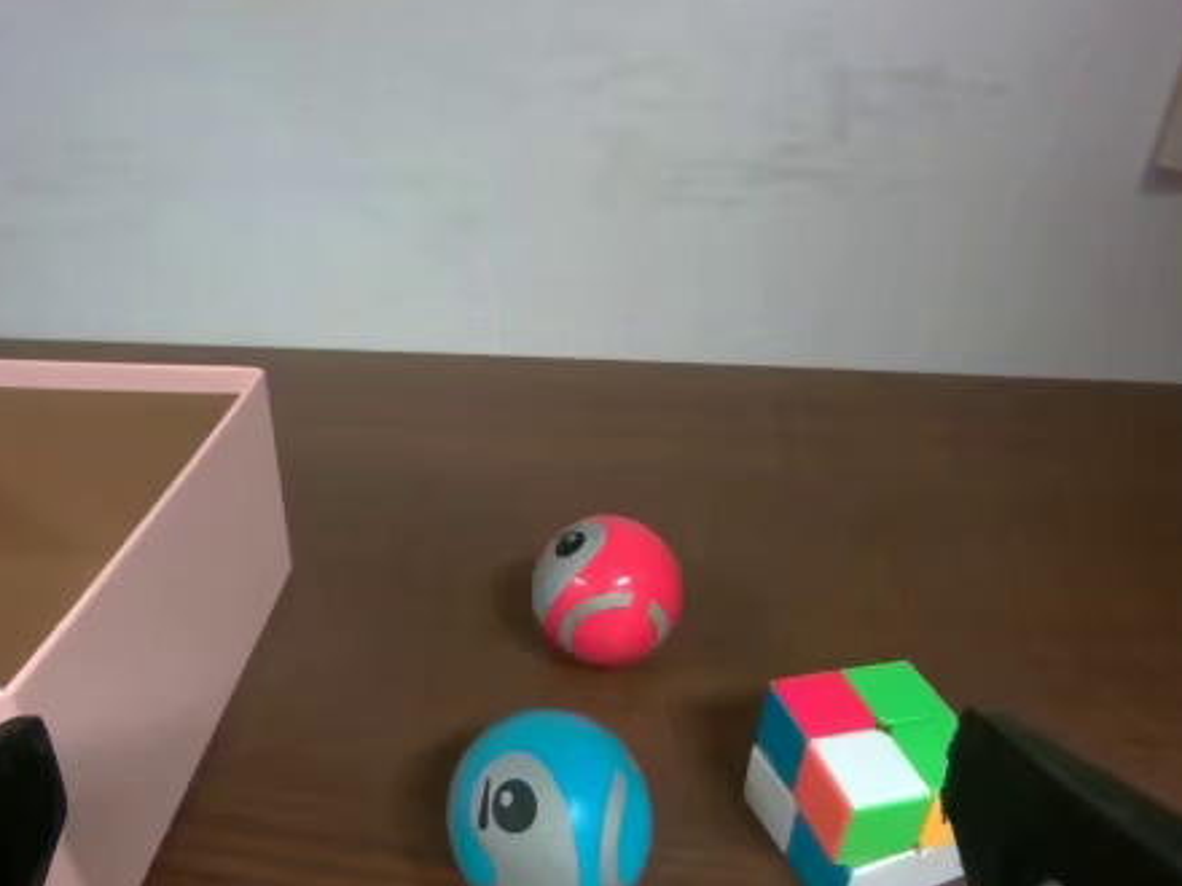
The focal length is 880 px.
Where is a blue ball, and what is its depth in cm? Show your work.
Location: (552, 796)
Opposite edges: (449, 818), (651, 818)
Span in pixels = 651 - 449 = 202 px
True span: about 5.7 cm
Distance = focal length * true span / span in pixels = 880 * 5.7 / 202 = 24.8 cm
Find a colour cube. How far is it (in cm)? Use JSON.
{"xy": [855, 731], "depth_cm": 25.9}
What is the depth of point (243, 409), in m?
0.337
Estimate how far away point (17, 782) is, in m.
0.090
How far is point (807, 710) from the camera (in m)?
0.267
